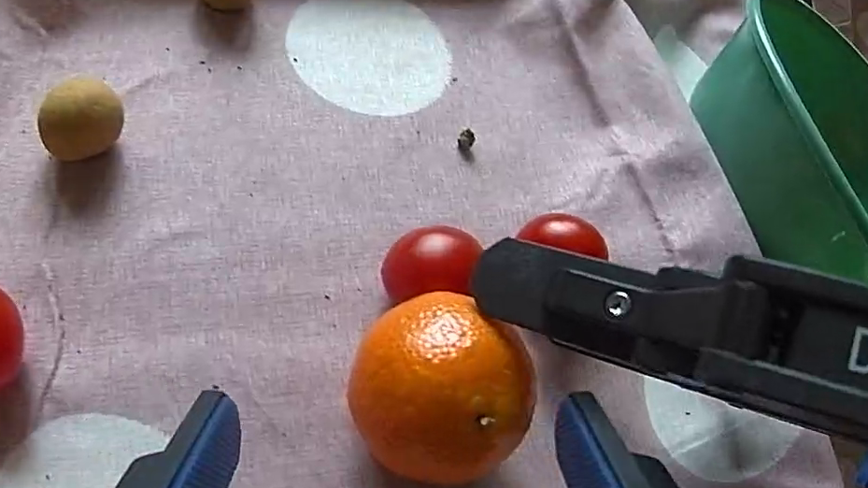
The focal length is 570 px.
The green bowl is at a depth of 155 mm.
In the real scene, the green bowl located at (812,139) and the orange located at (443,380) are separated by 149 mm, point to point.
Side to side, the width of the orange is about 43 mm.
